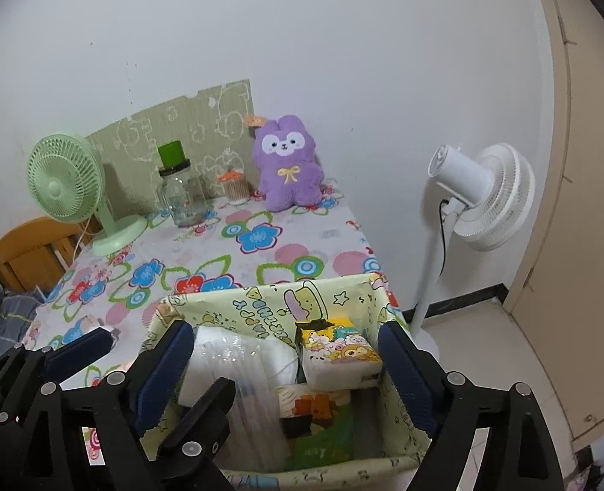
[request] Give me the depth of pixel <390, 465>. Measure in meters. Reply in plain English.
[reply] The camera is separated from pixel <390, 465> by 0.094m.
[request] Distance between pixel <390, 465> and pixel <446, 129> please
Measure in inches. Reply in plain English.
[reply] Measured in 3D, the distance from pixel <390, 465> to pixel <446, 129> is 30.1in.
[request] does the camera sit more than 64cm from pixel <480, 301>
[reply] Yes.
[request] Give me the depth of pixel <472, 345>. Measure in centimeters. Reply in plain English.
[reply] The estimated depth of pixel <472, 345> from the camera is 93.1cm.
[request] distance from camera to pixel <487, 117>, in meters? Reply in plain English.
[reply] The camera sees pixel <487, 117> at a depth of 0.581m.
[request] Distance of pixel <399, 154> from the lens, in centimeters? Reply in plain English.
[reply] The range from the camera to pixel <399, 154> is 64.5cm.
